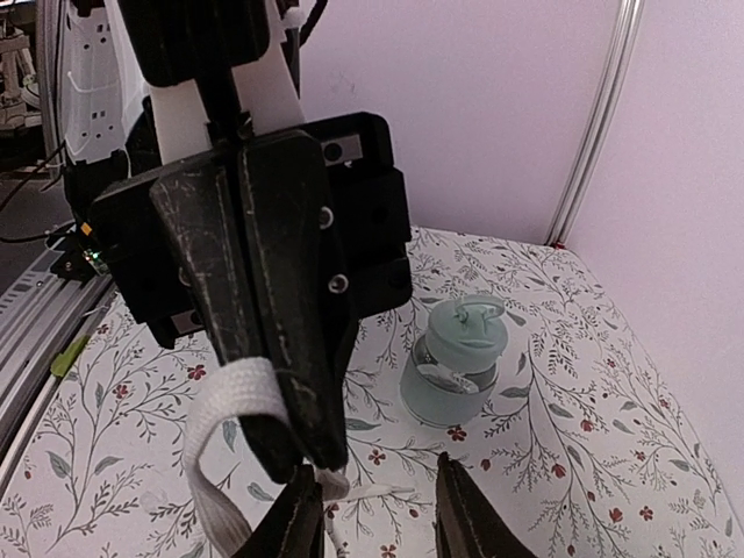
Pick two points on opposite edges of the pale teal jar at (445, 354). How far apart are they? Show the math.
True span: about 7.5 cm
Opposite edges: (414, 343), (496, 374)
Span in pixels = sqrt((496 - 414)^2 + (374 - 343)^2) = 88 px
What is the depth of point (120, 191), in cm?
9.5
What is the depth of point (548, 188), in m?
0.696
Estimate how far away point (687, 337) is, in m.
0.398
